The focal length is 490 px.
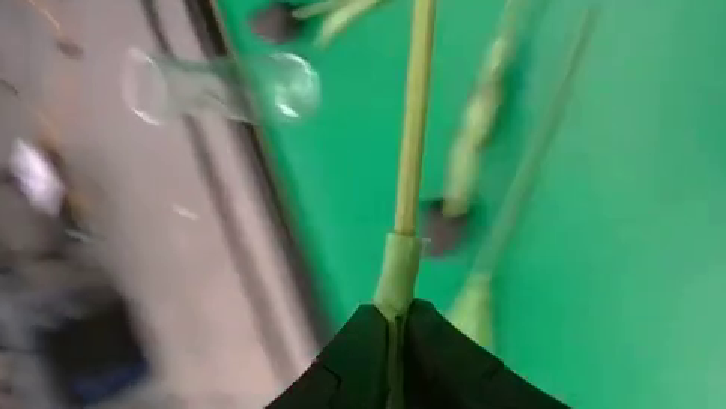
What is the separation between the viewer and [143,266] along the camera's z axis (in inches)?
104.73

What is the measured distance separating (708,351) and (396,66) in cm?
28.0

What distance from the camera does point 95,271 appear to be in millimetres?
3071

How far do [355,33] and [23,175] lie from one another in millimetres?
3479

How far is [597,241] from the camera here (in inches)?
12.38

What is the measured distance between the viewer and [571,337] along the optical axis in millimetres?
337

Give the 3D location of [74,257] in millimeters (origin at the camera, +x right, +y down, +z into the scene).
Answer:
(-1925, 355, 3166)

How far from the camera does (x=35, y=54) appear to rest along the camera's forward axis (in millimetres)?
2898

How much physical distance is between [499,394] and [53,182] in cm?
347.5

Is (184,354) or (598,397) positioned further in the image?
(184,354)

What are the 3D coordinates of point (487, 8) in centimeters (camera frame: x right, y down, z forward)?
(8.2, -12.8, 33.0)

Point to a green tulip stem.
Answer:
[414, 112]

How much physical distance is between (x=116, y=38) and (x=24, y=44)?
1.156 m

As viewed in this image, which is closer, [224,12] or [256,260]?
[224,12]

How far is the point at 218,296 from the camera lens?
226.3 cm

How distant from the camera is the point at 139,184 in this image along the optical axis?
97.85 inches

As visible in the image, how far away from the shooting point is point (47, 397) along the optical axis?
2.425m

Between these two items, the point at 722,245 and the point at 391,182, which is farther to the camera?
the point at 391,182
